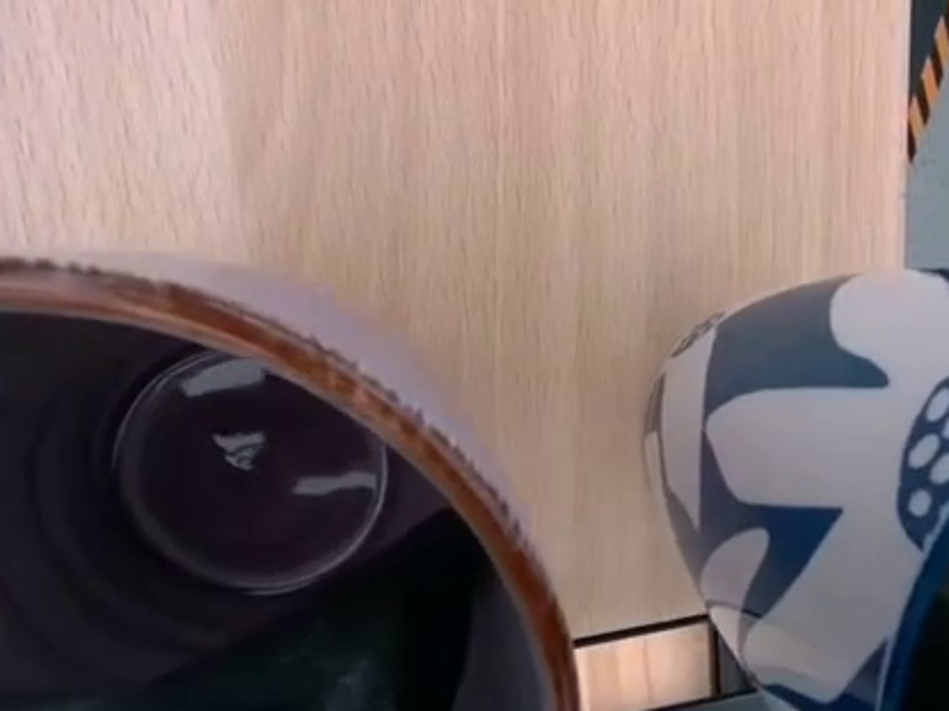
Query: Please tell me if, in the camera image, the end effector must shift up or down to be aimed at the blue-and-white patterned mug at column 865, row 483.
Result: Up.
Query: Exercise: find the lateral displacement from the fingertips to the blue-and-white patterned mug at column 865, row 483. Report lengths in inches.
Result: Right by 0.8 inches.
